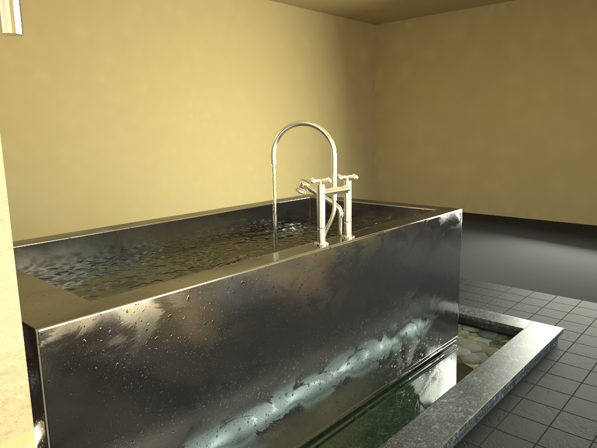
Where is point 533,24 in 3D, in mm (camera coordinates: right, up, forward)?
(2807, 2282, 6169)

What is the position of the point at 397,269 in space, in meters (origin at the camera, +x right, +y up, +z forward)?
(0.44, -0.23, 2.28)

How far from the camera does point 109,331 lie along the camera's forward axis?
50.6 inches

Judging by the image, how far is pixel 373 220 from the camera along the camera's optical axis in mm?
2973

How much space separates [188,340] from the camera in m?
1.47

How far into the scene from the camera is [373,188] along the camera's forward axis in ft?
26.3

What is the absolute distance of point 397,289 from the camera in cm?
229

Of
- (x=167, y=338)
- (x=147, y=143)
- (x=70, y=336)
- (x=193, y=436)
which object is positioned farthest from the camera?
(x=147, y=143)

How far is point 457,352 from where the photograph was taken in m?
2.70

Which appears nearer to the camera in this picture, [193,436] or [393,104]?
[193,436]

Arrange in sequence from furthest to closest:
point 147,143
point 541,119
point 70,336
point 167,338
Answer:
point 541,119
point 147,143
point 167,338
point 70,336

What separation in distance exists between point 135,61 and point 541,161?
189 inches

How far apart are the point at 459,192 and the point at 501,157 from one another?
740 millimetres

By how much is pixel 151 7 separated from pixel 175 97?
0.86 metres

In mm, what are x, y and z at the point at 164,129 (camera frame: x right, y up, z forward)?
(-1347, 865, 5180)

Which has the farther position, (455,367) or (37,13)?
(37,13)

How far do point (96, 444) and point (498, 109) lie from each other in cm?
641

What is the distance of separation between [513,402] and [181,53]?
4.42 meters

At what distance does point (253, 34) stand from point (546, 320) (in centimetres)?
437

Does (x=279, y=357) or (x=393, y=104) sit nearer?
(x=279, y=357)

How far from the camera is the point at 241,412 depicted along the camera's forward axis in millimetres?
1650

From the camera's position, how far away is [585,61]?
5857 mm

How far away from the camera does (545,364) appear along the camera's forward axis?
2.57m
